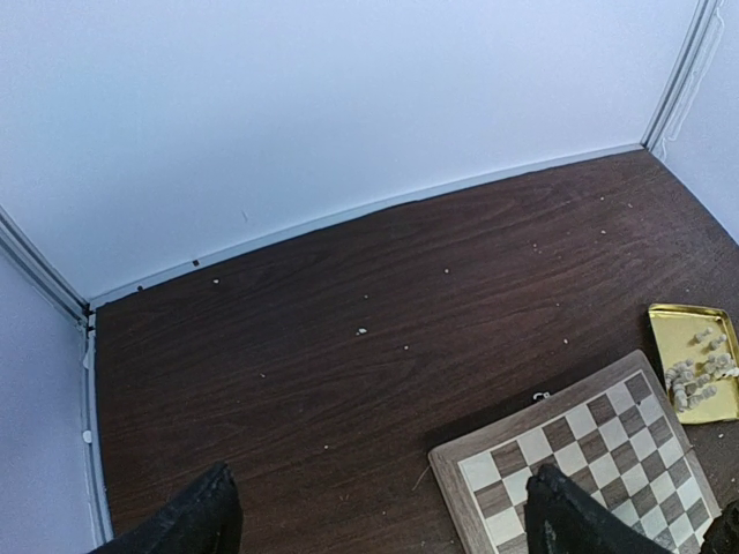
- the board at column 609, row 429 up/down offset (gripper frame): down by 20 cm
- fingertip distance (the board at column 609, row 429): 37 cm
